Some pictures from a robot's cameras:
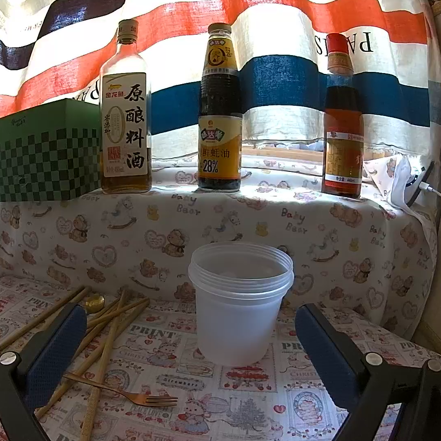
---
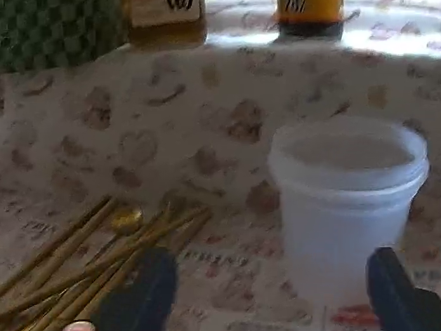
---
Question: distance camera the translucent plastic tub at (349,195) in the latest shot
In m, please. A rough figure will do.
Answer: 0.20 metres

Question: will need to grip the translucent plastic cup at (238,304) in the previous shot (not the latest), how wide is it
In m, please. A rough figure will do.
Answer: 0.07 metres

